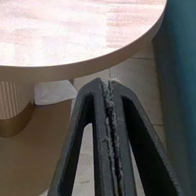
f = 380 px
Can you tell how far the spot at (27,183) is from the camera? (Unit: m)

1.060 m or so.

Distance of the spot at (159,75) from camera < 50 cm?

no

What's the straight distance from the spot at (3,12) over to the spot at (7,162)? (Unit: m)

That's roughly 0.788 m.

